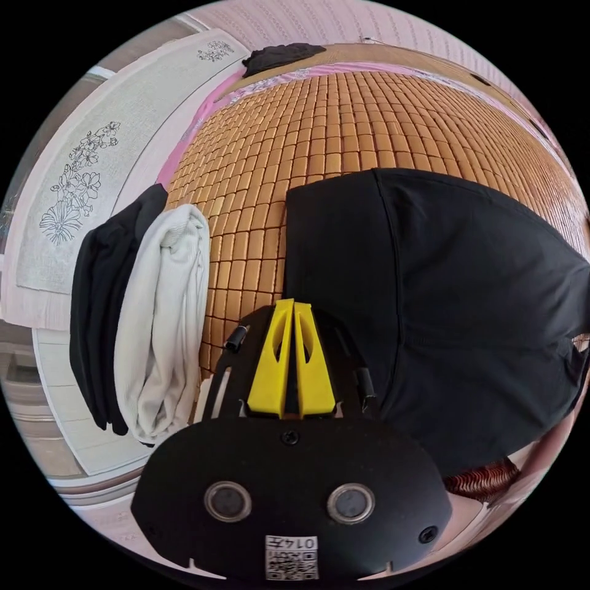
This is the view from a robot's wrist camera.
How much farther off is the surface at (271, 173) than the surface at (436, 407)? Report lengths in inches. That's about 4.1in.
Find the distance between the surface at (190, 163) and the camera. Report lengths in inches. Maybe 13.0in.
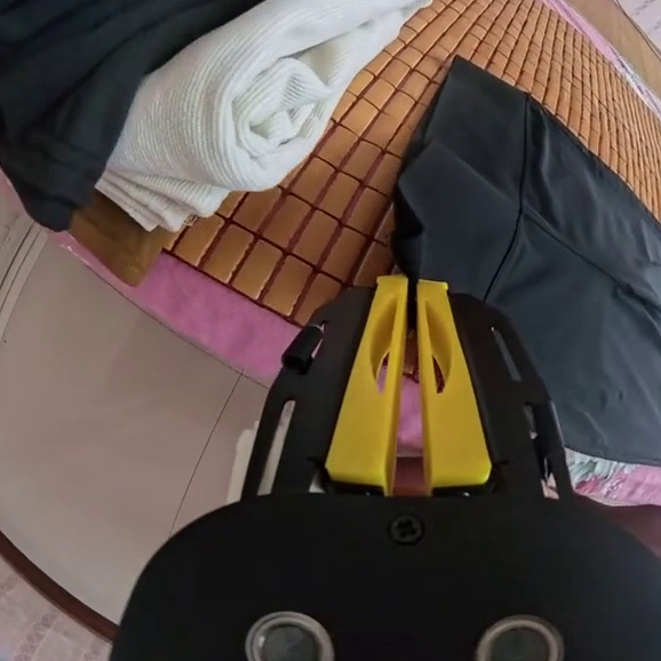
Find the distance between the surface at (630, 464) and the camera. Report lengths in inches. Maybe 11.0in.
